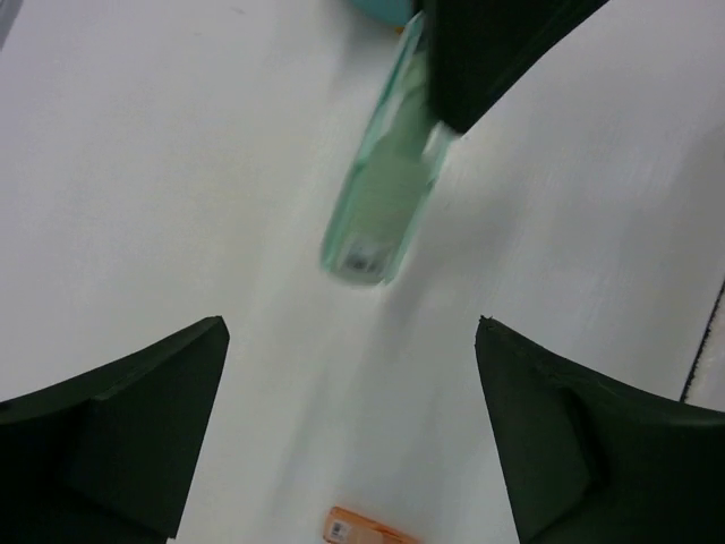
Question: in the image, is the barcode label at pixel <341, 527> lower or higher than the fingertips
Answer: Lower.

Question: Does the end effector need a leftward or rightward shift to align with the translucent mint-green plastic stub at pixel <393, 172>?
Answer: Right.

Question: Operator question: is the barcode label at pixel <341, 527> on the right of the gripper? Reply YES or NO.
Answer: NO.

